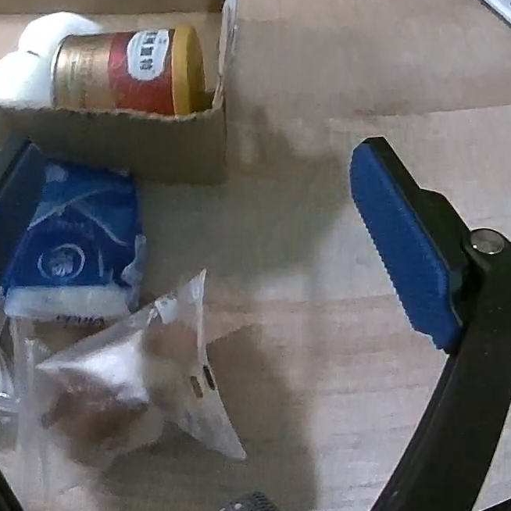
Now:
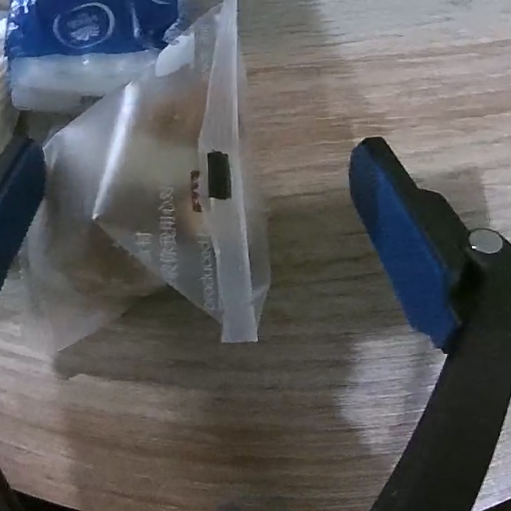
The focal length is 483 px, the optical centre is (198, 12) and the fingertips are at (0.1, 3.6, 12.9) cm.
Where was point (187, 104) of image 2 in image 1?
[160, 339]
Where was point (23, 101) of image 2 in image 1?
[13, 313]
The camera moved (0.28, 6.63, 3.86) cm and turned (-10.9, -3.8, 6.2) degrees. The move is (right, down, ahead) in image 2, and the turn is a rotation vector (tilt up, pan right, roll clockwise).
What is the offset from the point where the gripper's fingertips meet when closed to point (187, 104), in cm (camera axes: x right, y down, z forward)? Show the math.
Same point in image 1: (160, 339)
Lens distortion: too large to triangulate
Depth by eye ≈ 11.4 cm
Right of the camera = (x − centre x) × depth ÷ focal length = (187 − 198) × 11.4 ÷ 483 = -0.3 cm
Down from the camera = (y − centre y) × depth ÷ focal length = (104 − 12) × 11.4 ÷ 483 = 2.2 cm
From the fingertips = (right, down, depth) − fingertips = (-0.3, 2.2, 11.4) − (0.1, 3.6, 12.9) = (-0.4, -1.4, -1.5) cm
Between the fingers? no
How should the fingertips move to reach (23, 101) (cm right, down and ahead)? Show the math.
Same point in image 1: (13, 313)
Lens distortion: too large to triangulate
Depth by eye ≈ 13.6 cm
Right of the camera ≈ -5.3 cm
Down from the camera ≈ 2.6 cm
From the fingertips = (right, down, depth) − fingertips = (-5.3, 2.6, 13.6) − (0.1, 3.6, 12.9) = (-5.4, -1.0, 0.7) cm
Between the fingers? no
